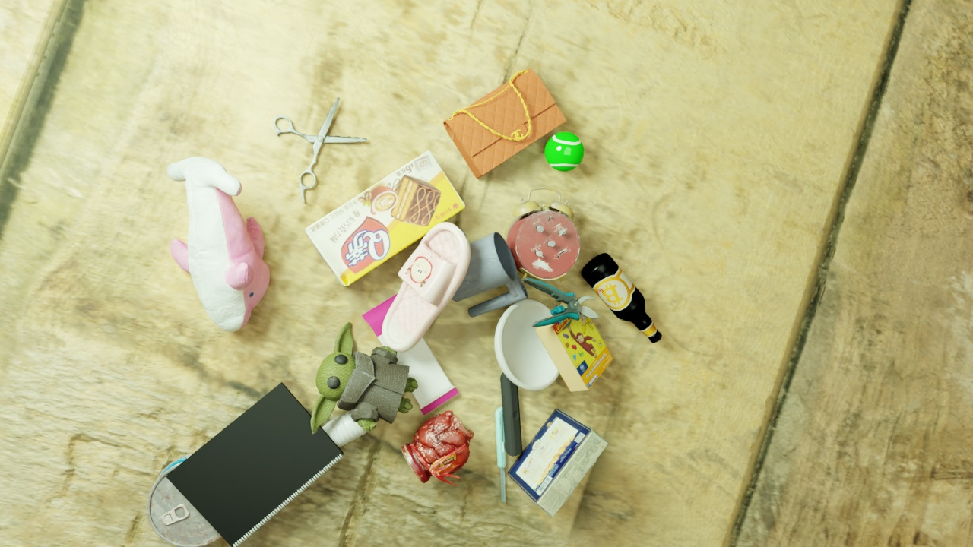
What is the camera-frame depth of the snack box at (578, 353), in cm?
117.1
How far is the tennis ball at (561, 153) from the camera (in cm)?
116.3
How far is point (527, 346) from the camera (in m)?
1.135
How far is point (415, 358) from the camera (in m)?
1.129
